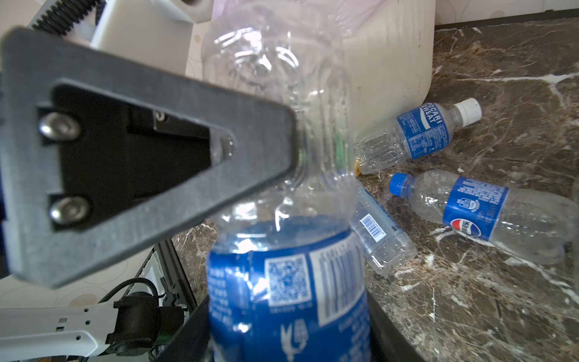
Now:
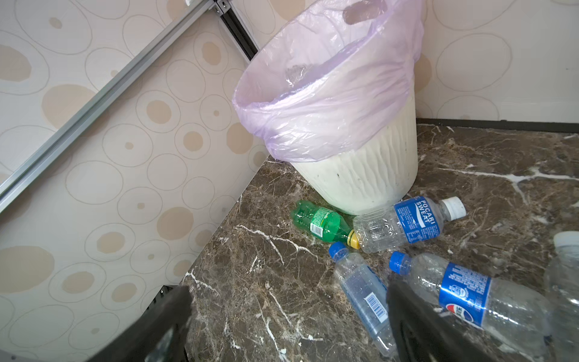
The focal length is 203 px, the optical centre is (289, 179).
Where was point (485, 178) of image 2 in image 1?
[514, 83]
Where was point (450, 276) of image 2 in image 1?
[459, 189]
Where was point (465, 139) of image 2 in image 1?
[494, 40]
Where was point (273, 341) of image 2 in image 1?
hidden
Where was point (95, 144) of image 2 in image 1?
hidden
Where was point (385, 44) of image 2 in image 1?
out of view
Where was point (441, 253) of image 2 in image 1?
[450, 171]
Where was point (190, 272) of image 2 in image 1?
hidden
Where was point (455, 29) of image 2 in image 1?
out of view
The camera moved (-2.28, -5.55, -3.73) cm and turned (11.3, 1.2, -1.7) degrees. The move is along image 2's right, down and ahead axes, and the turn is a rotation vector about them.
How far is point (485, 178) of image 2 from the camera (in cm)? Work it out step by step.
Match in image 1: (514, 83)
Lens distortion: small, but non-square pixels can throw off triangulation
Estimated depth ≈ 34.0 cm
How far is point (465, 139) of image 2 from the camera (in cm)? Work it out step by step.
Match in image 1: (494, 40)
Lens distortion: small, but non-square pixels can throw off triangulation
Estimated depth ≈ 39.1 cm
